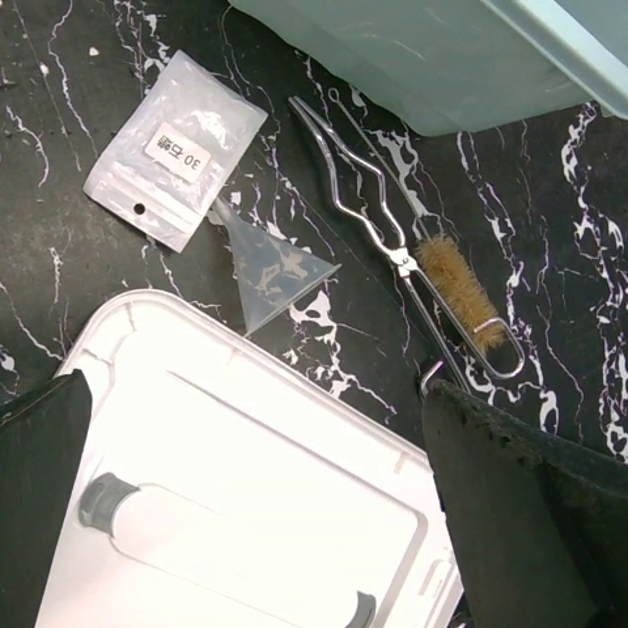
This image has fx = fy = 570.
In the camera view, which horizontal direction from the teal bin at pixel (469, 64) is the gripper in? left
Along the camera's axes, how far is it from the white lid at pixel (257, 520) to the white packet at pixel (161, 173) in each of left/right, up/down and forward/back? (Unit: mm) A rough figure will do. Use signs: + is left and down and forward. (+49, -190, -35)
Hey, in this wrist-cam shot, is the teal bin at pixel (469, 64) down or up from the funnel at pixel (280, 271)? up
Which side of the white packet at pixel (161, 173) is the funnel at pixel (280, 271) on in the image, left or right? right
